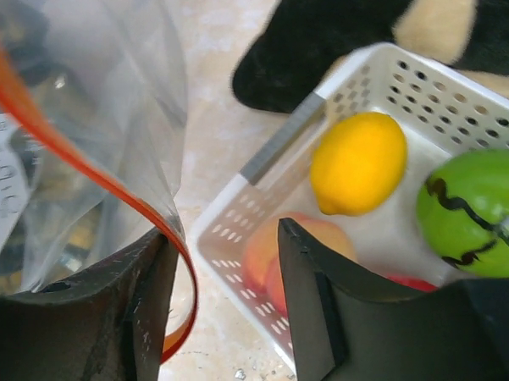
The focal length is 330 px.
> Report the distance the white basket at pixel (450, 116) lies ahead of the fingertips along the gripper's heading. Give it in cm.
11.0
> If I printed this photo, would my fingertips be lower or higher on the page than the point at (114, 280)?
Higher
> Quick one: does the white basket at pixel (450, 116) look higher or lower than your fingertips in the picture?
Higher
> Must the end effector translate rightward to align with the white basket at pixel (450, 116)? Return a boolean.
True
